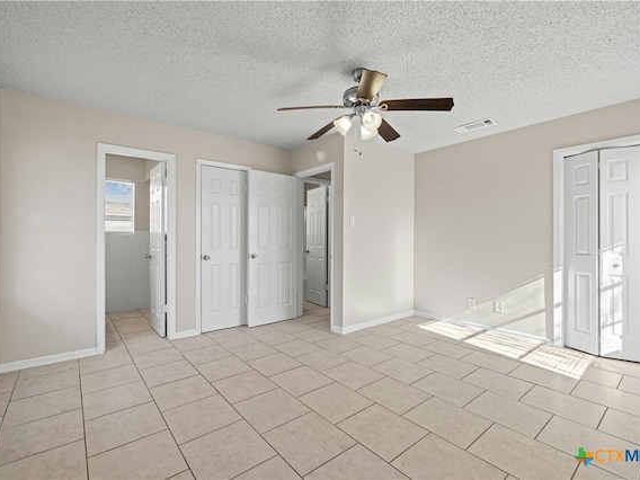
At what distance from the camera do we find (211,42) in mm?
2138

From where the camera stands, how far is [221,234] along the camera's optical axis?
4111 millimetres

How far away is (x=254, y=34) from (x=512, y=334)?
417 centimetres

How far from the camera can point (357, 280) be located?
4159 millimetres

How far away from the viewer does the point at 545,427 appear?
82.2 inches

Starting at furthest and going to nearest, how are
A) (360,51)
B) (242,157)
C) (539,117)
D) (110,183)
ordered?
(110,183) > (242,157) > (539,117) > (360,51)

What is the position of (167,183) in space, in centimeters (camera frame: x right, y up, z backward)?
(-181, 67, -370)

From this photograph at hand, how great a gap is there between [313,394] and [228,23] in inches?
104

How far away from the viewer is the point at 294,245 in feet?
15.5

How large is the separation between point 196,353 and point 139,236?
9.77 feet

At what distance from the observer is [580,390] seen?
259 centimetres

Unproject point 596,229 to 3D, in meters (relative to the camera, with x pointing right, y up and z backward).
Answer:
(2.81, 0.11, -3.32)

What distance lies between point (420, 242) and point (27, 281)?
472 cm

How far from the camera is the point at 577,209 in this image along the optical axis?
3451 millimetres

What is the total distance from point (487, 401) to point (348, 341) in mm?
1581

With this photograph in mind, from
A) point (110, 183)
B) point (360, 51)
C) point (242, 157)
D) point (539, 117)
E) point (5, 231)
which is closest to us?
point (360, 51)

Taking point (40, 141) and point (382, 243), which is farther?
point (382, 243)

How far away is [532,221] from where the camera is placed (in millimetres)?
3750

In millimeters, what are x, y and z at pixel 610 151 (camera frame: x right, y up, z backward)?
(2868, 876, -3239)

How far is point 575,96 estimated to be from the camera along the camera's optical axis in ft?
9.79

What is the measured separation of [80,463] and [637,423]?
11.2 ft

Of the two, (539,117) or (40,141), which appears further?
(539,117)

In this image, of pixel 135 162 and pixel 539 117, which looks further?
pixel 135 162
